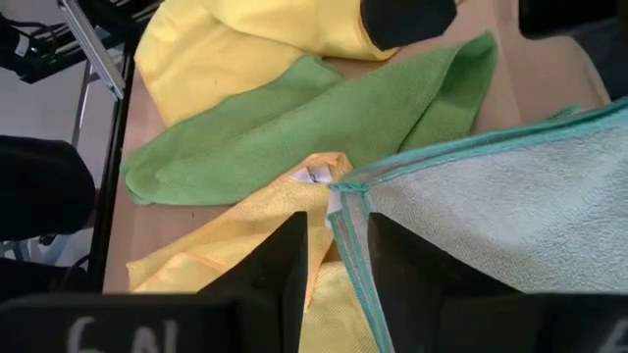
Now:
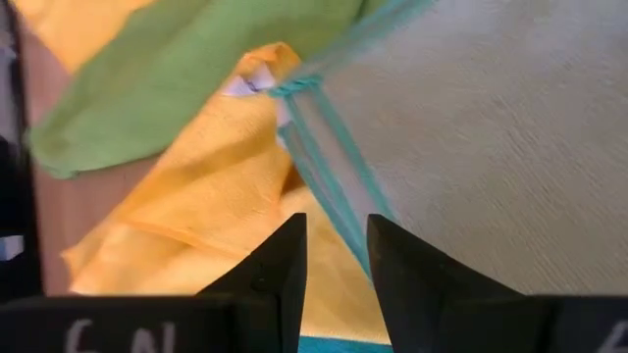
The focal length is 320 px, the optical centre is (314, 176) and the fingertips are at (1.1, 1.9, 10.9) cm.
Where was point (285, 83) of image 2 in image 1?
[339, 183]
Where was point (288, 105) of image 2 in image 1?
[340, 200]
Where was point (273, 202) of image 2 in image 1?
[314, 268]
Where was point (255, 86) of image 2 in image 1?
[316, 178]
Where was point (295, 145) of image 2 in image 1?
[339, 230]
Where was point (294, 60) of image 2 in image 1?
[349, 168]
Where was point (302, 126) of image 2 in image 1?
[348, 218]
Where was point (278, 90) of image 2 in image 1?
[333, 187]
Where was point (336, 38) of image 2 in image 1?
[381, 160]
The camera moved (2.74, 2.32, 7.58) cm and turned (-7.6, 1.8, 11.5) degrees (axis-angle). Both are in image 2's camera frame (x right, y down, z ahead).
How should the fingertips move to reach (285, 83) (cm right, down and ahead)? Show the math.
In image 1: (339, 183)
Lens distortion: small
Corrected for the turn = (339, 183) rotated by (7.6, -1.8, -11.5) degrees = (326, 137)
Parallax in y = 137 − 83 = 54 px
Pixels from centre = 137 − 176 = -39 px
Depth = (focal length × move down − pixels from centre × move ahead) ÷ parallax = (320 × 2.32 − (-39) × 7.58) ÷ 54 = (742.4 − (-295.62)) ÷ 54 = 1038.02 ÷ 54 = 19.2 cm
Right of the camera = (x − centre x) × depth ÷ focal length = (285 − 314) × 19.2 ÷ 320 = -1.7 cm
Down from the camera = (y − centre y) × depth ÷ focal length = (83 − 176) × 19.2 ÷ 320 = -5.6 cm
Offset = (right, down, depth) − fingertips = (-1.7, -5.6, 19.2) − (1.1, 1.9, 10.9) = (-2.8, -7.5, 8.3) cm
Would the fingertips close on that exact spot? no
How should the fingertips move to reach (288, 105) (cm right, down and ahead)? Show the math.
In image 1: (340, 200)
Lens distortion: small
Corrected for the turn = (340, 200) rotated by (7.6, -1.8, -11.5) degrees = (330, 153)
Parallax in y = 153 − 105 = 48 px
Pixels from centre = 153 − 176 = -23 px
Depth = (focal length × move down − pixels from centre × move ahead) ÷ parallax = (320 × 2.32 − (-23) × 7.58) ÷ 48 = (742.4 − (-174.34)) ÷ 48 = 916.74 ÷ 48 = 19.1 cm
Right of the camera = (x − centre x) × depth ÷ focal length = (288 − 314) × 19.1 ÷ 320 = -1.6 cm
Down from the camera = (y − centre y) × depth ÷ focal length = (105 − 176) × 19.1 ÷ 320 = -4.2 cm
Offset = (right, down, depth) − fingertips = (-1.6, -4.2, 19.1) − (1.1, 1.9, 10.9) = (-2.7, -6.1, 8.2) cm
Would the fingertips close on that exact spot? no
